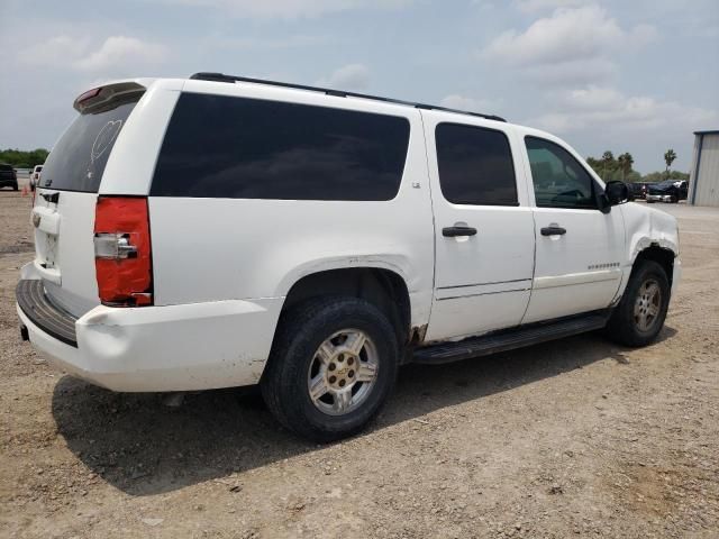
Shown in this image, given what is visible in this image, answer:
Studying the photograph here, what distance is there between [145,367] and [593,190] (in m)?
3.88

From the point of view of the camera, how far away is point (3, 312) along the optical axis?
18.5 feet

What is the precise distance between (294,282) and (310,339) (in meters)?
0.33

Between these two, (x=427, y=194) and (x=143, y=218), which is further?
(x=427, y=194)

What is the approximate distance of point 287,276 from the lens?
3.00 meters

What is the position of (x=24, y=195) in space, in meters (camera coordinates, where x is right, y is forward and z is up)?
(-14.20, 24.36, 3.12)

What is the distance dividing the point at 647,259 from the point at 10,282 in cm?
714

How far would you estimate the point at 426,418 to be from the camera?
375 cm

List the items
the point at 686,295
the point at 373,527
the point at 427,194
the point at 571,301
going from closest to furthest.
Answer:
the point at 373,527
the point at 427,194
the point at 571,301
the point at 686,295

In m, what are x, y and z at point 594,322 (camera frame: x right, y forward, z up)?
(2.03, 4.96, -0.46)

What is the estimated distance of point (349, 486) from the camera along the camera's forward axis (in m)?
2.90

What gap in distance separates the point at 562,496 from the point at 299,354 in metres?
1.51

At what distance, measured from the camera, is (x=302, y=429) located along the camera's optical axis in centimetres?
321

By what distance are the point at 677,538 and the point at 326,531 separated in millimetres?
1557

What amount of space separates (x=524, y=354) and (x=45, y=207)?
13.0 feet

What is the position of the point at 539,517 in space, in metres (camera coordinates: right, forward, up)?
(0.84, 2.68, -1.15)

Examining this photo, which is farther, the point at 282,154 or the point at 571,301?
the point at 571,301

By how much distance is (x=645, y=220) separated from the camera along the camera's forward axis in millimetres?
5281

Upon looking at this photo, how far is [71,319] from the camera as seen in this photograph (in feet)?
9.80

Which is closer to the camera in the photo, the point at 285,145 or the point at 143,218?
the point at 143,218

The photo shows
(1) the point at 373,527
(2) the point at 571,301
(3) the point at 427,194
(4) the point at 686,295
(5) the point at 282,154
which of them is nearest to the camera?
(1) the point at 373,527

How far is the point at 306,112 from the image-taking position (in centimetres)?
323

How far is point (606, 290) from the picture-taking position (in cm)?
496
